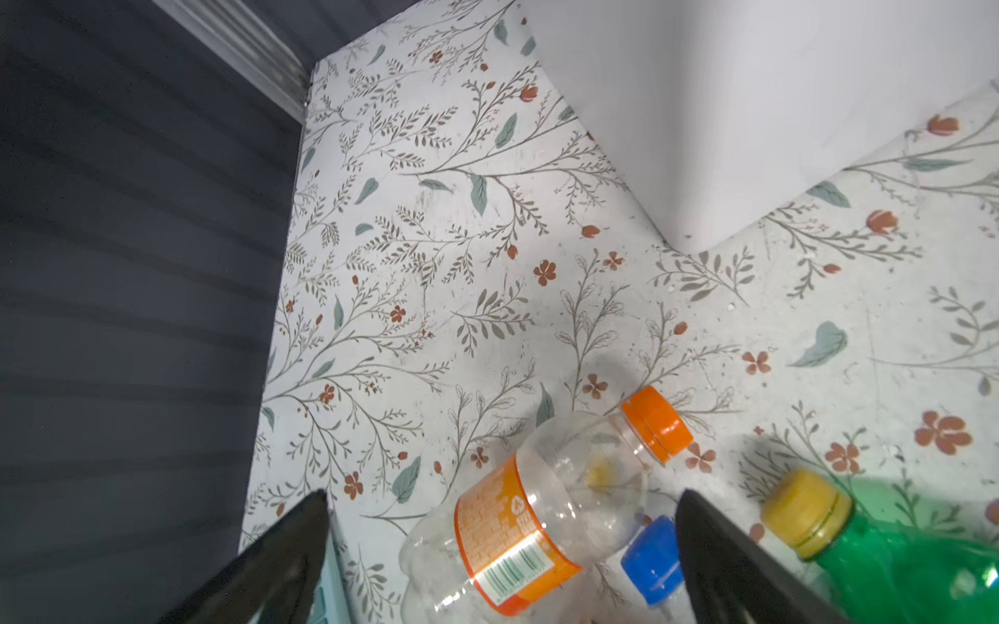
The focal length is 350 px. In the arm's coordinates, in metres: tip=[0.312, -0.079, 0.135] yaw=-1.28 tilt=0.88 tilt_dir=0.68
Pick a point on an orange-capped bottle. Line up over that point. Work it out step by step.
Orange-capped bottle: at (553, 512)
Going straight down, the gripper lands at: (561, 485)
Gap right in the image ~ -0.004 m
Gap up in the image ~ -0.009 m
Image right, in the arm's axes = (cos(yaw), sin(yaw)) = (cos(-1.28), sin(-1.28)) = (0.287, -0.958)
Image up, in the arm's axes = (-sin(yaw), cos(yaw)) = (0.958, 0.287)
Move = gap right * image right + gap up * image up = -0.004 * (0.287, -0.958) + (-0.009) * (0.958, 0.287) = (-0.010, 0.001) m
Goal = tip + move = (0.312, -0.079) + (-0.010, 0.001) = (0.302, -0.078) m
Length of the move = sqrt((-0.010)**2 + 0.001**2) = 0.010 m
Lined up already (within 0.02 m)? 0.010 < 0.02, so yes
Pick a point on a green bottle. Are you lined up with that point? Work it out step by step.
Green bottle: at (907, 575)
Going straight down, the gripper lands at: (561, 485)
Gap right in the image ~ 0.119 m
Gap up in the image ~ -0.026 m
Image right, in the arm's axes = (cos(yaw), sin(yaw)) = (cos(-1.28), sin(-1.28)) = (0.287, -0.958)
Image up, in the arm's axes = (-sin(yaw), cos(yaw)) = (0.958, 0.287)
Move = gap right * image right + gap up * image up = 0.119 * (0.287, -0.958) + (-0.026) * (0.958, 0.287) = (0.009, -0.121) m
Goal = tip + move = (0.312, -0.079) + (0.009, -0.121) = (0.321, -0.200) m
Length of the move = sqrt(0.009**2 + (-0.121)**2) = 0.121 m
Lined up (within 0.02 m)? 0.121 >= 0.02, so no
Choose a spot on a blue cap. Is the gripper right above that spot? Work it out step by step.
Blue cap: at (650, 562)
Going straight down, the gripper lands at: (561, 485)
Gap right in the image ~ 0.032 m
Gap up in the image ~ -0.027 m
Image right, in the arm's axes = (cos(yaw), sin(yaw)) = (cos(-1.28), sin(-1.28)) = (0.287, -0.958)
Image up, in the arm's axes = (-sin(yaw), cos(yaw)) = (0.958, 0.287)
Move = gap right * image right + gap up * image up = 0.032 * (0.287, -0.958) + (-0.027) * (0.958, 0.287) = (-0.017, -0.038) m
Goal = tip + move = (0.312, -0.079) + (-0.017, -0.038) = (0.295, -0.117) m
Length of the move = sqrt((-0.017)**2 + (-0.038)**2) = 0.042 m
Lined up (within 0.02 m)? 0.042 >= 0.02, so no
